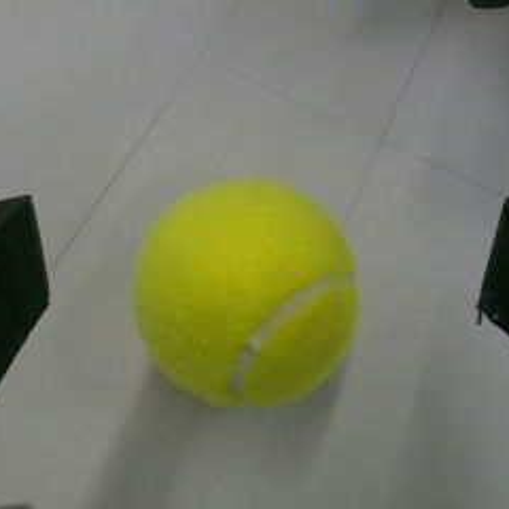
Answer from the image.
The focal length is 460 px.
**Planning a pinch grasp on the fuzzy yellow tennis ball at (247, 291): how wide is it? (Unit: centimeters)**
5.9 cm

